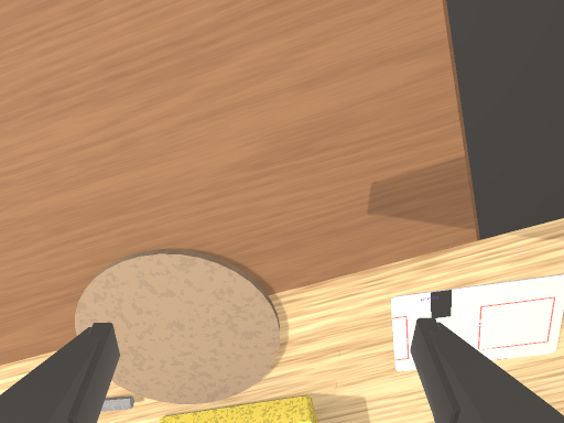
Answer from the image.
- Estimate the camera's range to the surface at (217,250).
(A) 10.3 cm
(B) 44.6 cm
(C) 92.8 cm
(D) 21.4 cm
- D
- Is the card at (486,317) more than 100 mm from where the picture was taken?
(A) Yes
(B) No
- A
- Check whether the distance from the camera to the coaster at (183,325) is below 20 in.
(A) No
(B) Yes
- B
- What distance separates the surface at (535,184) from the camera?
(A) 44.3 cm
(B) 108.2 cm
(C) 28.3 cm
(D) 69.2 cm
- B
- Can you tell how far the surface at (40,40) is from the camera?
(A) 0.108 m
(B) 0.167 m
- B
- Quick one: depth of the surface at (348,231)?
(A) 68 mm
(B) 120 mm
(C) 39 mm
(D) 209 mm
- D
